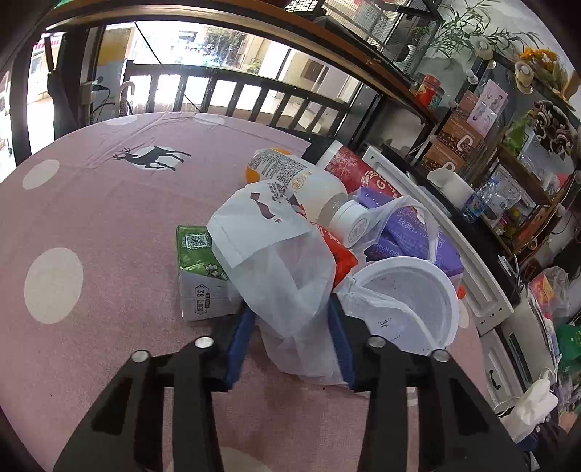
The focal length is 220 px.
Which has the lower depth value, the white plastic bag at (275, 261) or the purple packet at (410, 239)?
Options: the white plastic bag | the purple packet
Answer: the white plastic bag
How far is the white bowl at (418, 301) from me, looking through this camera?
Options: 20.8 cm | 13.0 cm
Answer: 13.0 cm
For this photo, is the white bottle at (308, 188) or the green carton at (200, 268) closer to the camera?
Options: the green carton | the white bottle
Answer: the green carton
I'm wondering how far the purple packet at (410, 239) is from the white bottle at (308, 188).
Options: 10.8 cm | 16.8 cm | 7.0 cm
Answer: 10.8 cm
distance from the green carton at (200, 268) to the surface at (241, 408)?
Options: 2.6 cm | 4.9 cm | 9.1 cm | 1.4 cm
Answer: 9.1 cm
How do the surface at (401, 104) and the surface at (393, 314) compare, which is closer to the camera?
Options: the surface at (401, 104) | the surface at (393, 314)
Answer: the surface at (393, 314)
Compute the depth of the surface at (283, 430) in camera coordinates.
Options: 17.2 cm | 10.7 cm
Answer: 10.7 cm
